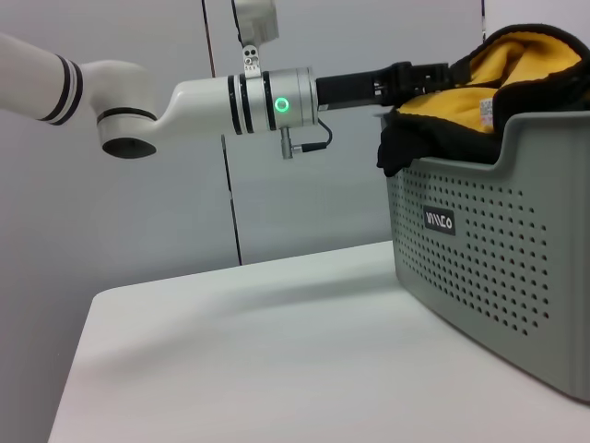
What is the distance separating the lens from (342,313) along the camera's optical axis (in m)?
0.59

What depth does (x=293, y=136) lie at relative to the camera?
83.3 centimetres

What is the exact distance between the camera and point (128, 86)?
49.4 cm

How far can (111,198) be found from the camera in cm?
79.5

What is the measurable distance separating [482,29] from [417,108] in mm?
414

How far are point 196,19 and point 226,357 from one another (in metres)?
0.49

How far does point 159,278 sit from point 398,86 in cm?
46.9

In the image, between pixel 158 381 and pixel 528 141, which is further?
pixel 158 381

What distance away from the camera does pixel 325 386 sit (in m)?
0.45

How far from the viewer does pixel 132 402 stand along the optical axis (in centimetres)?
46.0

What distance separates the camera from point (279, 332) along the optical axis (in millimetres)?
562

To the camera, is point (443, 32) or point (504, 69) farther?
point (443, 32)

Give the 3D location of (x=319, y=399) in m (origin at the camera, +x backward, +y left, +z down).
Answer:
(-0.432, -0.014, 0.136)

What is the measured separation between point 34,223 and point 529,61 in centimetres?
65.1

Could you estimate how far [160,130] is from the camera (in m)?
0.50

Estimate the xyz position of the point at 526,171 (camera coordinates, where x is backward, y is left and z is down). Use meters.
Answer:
(-0.372, -0.149, -0.034)

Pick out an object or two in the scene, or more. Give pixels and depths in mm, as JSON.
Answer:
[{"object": "box", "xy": [498, 240], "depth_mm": 417}]

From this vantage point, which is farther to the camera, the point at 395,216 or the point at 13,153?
the point at 13,153
